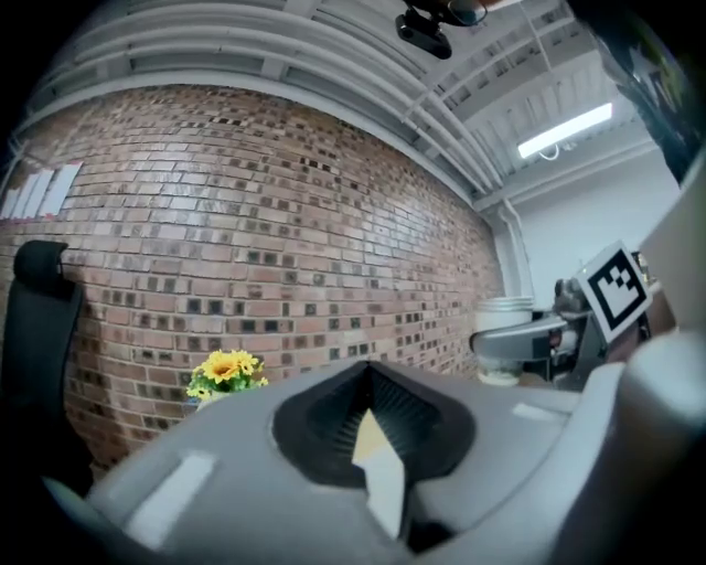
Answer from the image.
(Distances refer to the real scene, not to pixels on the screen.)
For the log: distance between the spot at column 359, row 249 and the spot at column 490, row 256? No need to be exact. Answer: 209 centimetres
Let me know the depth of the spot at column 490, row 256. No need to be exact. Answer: 187 centimetres
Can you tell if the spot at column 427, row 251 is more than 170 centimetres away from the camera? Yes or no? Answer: no
